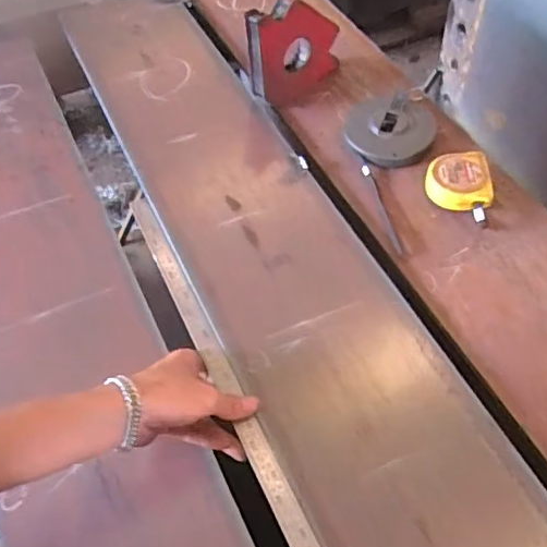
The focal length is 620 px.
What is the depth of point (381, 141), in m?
0.746
